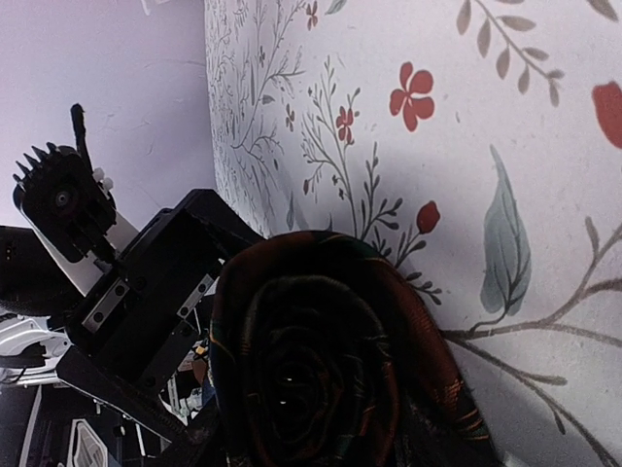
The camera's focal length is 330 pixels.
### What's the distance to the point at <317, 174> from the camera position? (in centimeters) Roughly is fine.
14 cm

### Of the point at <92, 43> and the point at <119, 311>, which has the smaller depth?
the point at <119, 311>

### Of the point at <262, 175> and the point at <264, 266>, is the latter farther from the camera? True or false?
false

